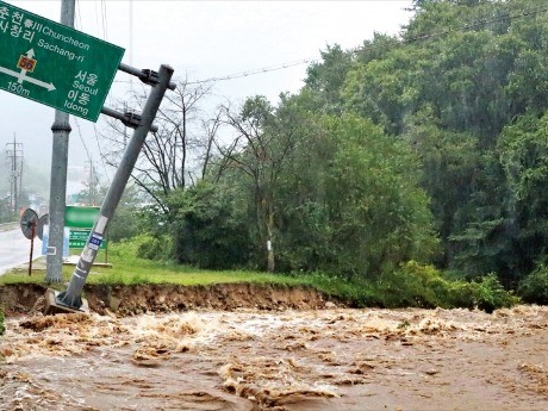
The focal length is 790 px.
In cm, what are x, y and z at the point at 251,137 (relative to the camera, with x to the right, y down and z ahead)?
(-88, -270, 3126)

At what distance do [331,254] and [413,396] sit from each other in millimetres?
20118

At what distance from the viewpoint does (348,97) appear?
157 feet

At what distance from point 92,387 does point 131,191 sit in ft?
136

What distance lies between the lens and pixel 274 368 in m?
12.5

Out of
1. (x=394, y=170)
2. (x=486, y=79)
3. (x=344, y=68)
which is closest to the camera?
(x=394, y=170)

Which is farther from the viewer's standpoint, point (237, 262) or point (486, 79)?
point (486, 79)

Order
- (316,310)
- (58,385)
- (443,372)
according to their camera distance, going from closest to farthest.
(58,385), (443,372), (316,310)

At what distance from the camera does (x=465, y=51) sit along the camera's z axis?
42929mm

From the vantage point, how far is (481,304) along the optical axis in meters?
32.6

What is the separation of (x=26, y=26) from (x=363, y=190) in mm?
18066

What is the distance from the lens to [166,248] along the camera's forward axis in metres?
35.0

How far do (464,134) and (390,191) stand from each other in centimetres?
1310

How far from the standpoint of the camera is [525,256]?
3950 cm

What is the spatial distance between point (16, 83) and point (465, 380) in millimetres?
10091

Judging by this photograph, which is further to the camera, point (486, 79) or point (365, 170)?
point (486, 79)

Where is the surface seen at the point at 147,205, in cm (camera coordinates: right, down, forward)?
(-559, 0, 3457)

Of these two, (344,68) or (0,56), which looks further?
(344,68)

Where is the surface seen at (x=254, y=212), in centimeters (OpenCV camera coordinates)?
(-78, 28, 3110)

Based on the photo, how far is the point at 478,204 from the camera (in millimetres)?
41685

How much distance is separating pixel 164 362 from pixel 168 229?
19364 mm

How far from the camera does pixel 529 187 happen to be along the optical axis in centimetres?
3573

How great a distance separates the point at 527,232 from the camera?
37612mm
